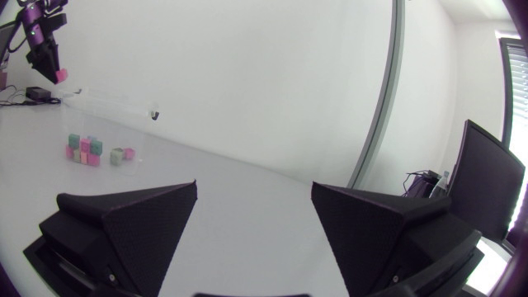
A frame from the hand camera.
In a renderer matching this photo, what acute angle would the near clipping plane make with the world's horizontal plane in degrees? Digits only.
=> 78
